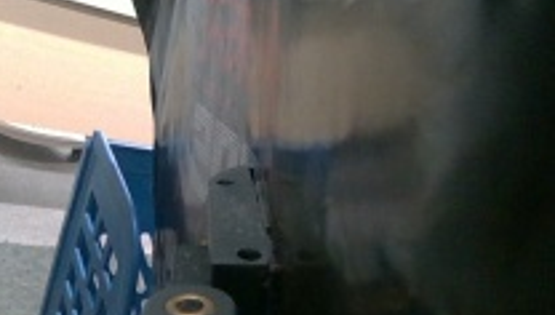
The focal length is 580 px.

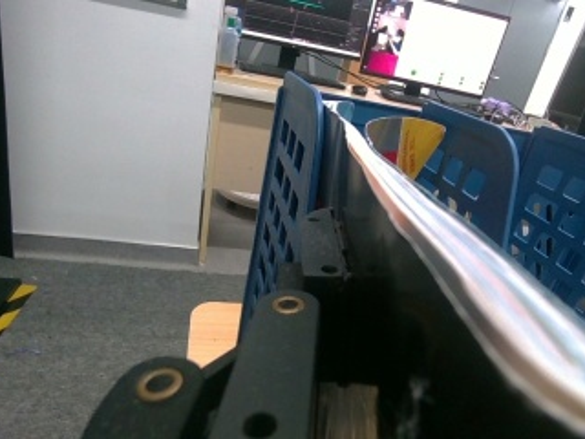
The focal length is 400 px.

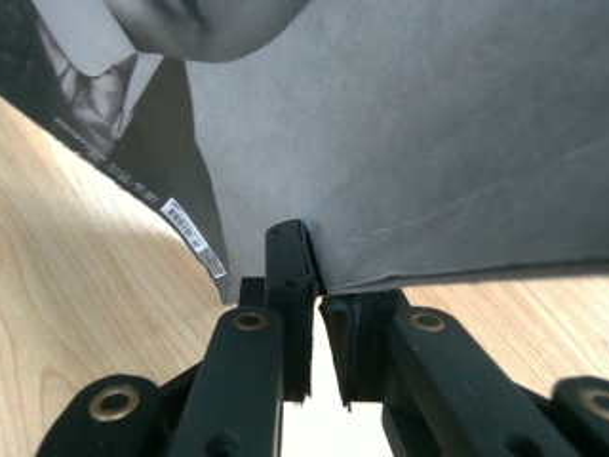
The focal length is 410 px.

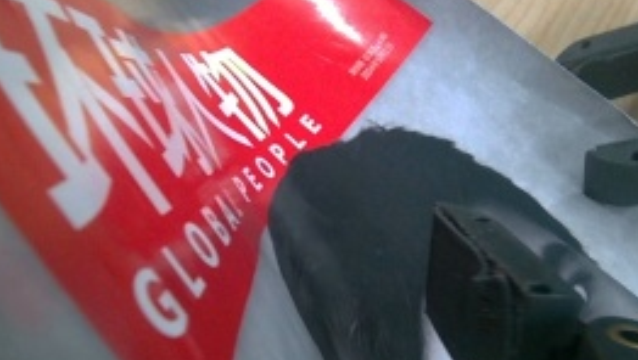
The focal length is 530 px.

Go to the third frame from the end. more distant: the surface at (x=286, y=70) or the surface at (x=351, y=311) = The surface at (x=286, y=70)
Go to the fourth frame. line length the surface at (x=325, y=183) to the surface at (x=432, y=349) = 5 cm
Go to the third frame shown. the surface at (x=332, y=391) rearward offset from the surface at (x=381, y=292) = 10 cm
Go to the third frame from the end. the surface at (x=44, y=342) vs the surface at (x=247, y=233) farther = The surface at (x=247, y=233)
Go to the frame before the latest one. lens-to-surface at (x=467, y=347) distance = 7 cm
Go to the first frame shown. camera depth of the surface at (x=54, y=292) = 26 cm
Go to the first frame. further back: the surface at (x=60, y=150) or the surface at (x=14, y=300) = The surface at (x=60, y=150)
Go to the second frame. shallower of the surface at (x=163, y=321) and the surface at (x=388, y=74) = The surface at (x=163, y=321)
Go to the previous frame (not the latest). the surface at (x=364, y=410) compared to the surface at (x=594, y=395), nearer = The surface at (x=594, y=395)
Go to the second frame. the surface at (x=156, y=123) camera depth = 133 cm
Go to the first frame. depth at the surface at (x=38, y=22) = 133 cm
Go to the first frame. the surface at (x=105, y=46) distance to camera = 142 cm
